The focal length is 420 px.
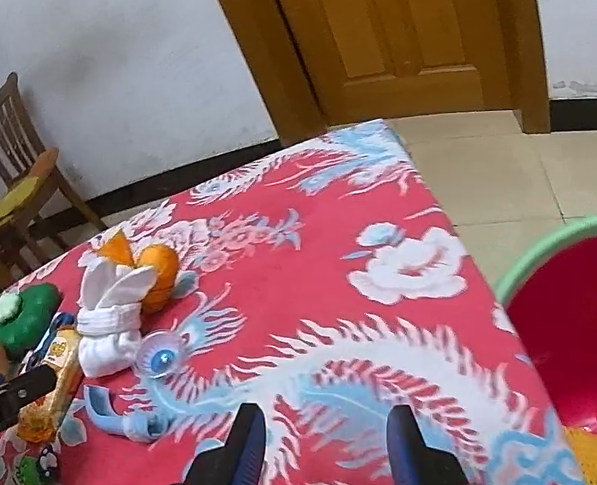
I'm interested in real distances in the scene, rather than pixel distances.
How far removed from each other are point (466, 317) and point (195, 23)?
146.7cm

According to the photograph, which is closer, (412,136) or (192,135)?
(412,136)

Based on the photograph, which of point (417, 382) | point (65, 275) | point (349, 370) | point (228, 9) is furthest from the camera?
point (228, 9)

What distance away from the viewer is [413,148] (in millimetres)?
1446

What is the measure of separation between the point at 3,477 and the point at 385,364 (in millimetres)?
316

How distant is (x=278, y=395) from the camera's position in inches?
8.27

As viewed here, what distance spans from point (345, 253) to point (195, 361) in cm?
12.1

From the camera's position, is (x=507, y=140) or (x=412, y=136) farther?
(x=412, y=136)

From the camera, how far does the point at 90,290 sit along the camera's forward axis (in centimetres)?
25.8

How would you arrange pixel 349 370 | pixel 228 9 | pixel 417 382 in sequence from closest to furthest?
1. pixel 417 382
2. pixel 349 370
3. pixel 228 9

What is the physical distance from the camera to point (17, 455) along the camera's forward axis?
9.89 inches

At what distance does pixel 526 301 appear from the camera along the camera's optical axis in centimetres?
25.6

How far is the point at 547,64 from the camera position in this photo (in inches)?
43.87

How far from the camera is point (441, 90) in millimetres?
1518

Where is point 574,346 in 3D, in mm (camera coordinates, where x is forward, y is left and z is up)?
(300, -239, -83)

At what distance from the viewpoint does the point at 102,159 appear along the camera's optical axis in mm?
1826

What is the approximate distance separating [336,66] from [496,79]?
62.9 centimetres

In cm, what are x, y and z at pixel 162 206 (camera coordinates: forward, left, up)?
(45.5, 15.1, 4.3)

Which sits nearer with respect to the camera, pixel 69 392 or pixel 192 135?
pixel 69 392

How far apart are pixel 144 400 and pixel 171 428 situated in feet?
0.12

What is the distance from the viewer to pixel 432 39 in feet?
4.58

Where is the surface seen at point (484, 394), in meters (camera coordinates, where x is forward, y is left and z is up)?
(0.166, -0.083, -0.067)

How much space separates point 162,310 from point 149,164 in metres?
1.66
